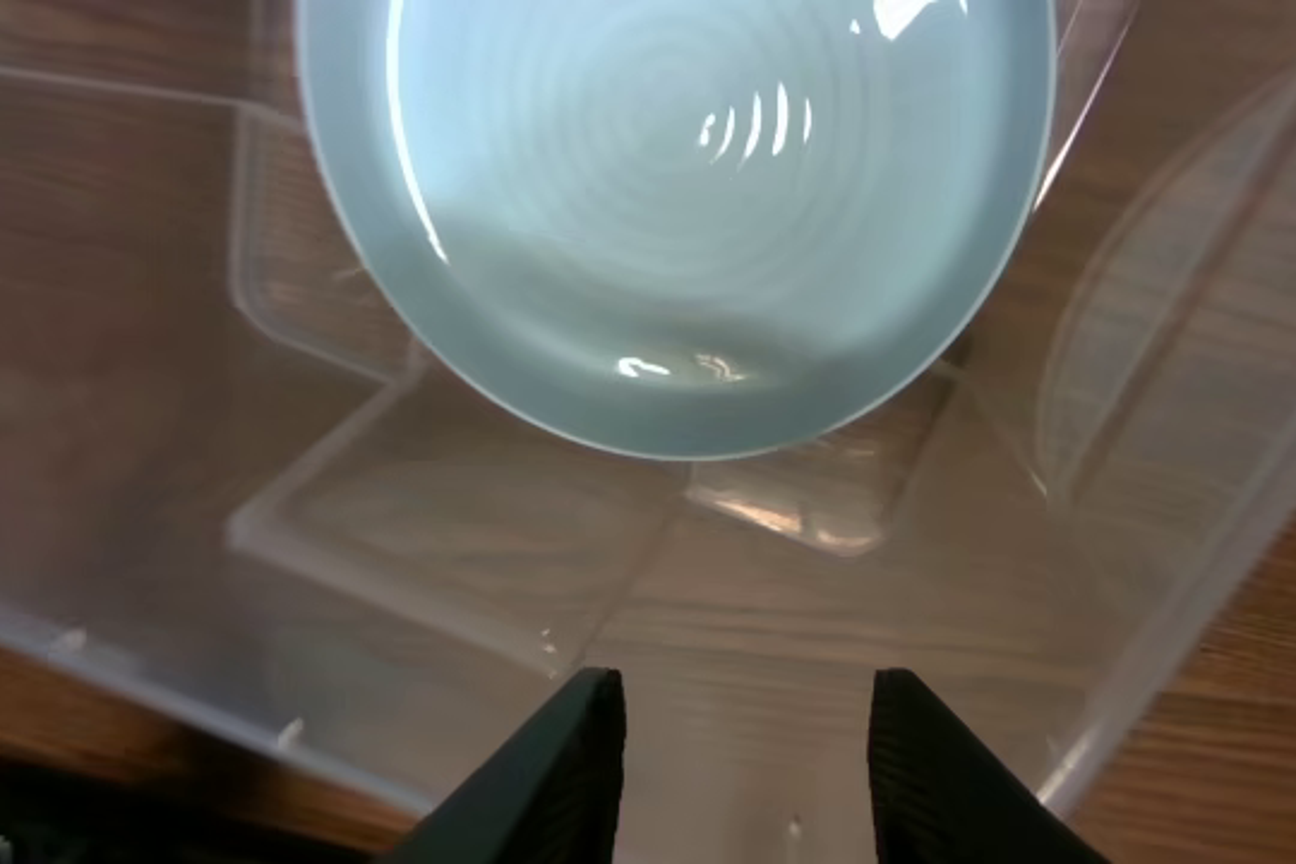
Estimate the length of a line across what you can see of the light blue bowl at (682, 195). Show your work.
True size ≈ 18.5 cm
Opposite edges: (346, 229), (1018, 229)
Apparent size = 1018 - 346 = 672 px
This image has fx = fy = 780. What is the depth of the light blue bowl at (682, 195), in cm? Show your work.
Distance from the camera = focal length × true size / apparent size = 780 × 18.5 / 672 = 21.5 cm
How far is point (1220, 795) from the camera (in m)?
0.286
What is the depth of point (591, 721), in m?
0.081
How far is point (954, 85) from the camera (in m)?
0.203
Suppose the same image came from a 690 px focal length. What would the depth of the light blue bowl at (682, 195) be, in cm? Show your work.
Distance from the camera = focal length × true size / apparent size = 690 × 18.5 / 672 = 19.0 cm
